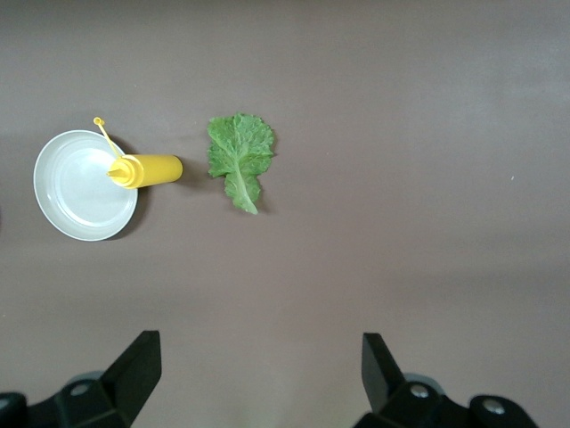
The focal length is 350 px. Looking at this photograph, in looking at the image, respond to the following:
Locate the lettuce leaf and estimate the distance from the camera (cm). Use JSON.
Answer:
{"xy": [240, 160], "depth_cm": 57.3}

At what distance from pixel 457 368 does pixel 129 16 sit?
0.835 metres

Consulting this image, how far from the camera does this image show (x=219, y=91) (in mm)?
581

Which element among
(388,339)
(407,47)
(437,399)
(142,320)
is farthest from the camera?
(142,320)

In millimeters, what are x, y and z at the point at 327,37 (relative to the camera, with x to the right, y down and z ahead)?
(64, -285, 549)

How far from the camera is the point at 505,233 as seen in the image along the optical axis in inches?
22.19

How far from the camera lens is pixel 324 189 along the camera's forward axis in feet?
1.926

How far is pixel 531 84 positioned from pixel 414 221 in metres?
0.272

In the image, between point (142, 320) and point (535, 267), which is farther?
point (142, 320)

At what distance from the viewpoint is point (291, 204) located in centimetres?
59.8

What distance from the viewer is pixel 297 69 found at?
1.842 feet

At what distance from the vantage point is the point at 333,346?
0.629 metres

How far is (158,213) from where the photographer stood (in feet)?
2.064

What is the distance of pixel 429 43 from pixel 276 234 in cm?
39.3

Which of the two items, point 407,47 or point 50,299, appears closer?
point 407,47

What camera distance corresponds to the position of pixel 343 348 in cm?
62.7

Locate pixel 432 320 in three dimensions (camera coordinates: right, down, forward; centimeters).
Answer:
(25.4, 18.4, 60.0)

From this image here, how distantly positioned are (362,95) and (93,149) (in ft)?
1.577
